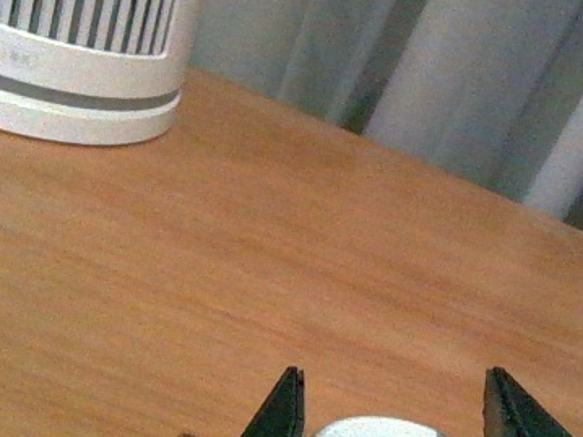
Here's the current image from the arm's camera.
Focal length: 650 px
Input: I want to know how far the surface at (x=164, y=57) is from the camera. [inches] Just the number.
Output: 11.2
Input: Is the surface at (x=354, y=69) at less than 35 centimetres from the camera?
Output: Nope.
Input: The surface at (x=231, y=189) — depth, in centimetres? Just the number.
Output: 29.7
